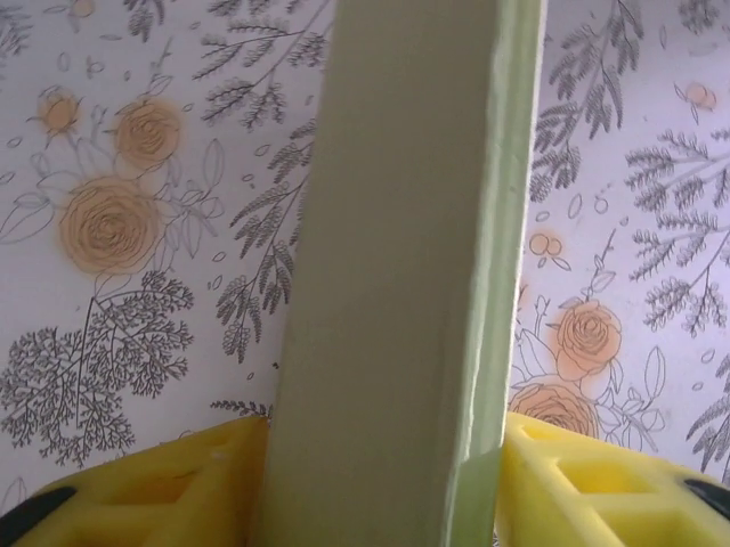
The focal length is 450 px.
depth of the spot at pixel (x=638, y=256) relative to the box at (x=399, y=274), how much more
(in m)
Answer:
I'd say 0.120 m.
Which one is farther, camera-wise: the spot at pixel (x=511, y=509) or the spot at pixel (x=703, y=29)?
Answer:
The more distant is the spot at pixel (x=703, y=29).
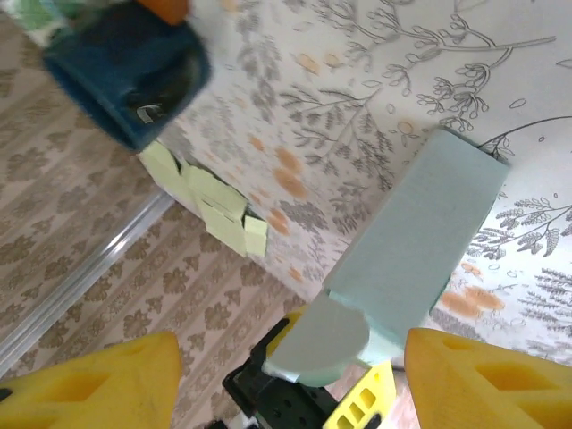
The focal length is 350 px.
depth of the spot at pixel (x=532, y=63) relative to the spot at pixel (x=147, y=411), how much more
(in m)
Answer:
I'd say 0.054 m.
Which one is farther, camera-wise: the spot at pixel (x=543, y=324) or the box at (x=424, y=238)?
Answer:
The more distant is the spot at pixel (x=543, y=324).
